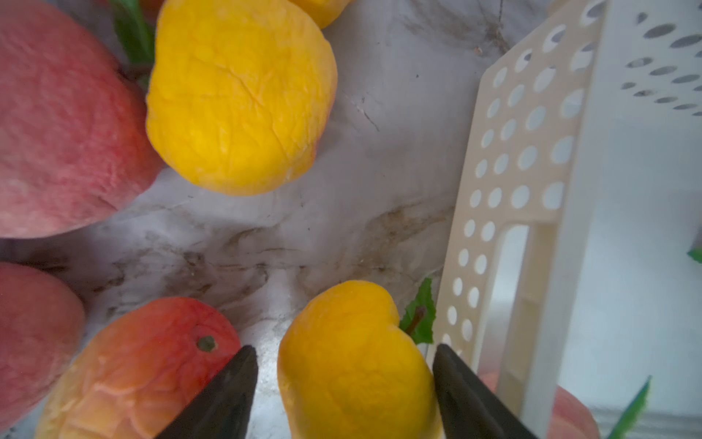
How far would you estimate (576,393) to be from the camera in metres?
0.173

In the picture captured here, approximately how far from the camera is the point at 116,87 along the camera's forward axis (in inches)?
3.15

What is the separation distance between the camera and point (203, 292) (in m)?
0.135

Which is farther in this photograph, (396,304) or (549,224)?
(396,304)

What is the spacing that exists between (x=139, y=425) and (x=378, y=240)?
0.390 ft

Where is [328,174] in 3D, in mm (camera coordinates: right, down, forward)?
(-10, -23, 141)

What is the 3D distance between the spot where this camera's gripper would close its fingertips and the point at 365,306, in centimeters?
2.0

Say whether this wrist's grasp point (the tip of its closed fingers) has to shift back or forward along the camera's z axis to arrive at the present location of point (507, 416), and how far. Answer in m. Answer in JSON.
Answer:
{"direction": "back", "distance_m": 0.033}

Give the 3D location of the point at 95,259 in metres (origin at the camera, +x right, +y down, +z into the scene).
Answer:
(-0.129, 0.020, 0.127)

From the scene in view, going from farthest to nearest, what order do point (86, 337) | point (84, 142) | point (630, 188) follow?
point (630, 188) > point (86, 337) > point (84, 142)

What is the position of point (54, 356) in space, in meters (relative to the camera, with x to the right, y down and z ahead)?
(-0.116, 0.051, 0.098)

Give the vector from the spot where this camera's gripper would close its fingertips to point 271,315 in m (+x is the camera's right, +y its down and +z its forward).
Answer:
(-0.043, 0.002, 0.046)

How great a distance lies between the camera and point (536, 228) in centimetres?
7.8

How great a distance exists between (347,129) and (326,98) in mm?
50

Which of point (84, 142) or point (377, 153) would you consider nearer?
point (84, 142)

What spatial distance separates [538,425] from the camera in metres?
0.072

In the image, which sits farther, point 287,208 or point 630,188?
point 630,188

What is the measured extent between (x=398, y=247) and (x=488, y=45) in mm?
127

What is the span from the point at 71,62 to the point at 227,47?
0.147 ft

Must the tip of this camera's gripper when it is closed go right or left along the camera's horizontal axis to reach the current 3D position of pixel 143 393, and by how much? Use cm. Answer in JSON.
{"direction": "left", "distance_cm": 6.4}

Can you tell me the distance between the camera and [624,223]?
16.8 centimetres

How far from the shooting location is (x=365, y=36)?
139 millimetres

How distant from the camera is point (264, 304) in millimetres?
140

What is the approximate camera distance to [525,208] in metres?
0.092

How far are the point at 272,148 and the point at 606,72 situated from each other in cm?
9.9

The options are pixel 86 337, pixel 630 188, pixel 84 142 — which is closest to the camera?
pixel 84 142

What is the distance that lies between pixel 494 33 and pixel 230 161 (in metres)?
0.169
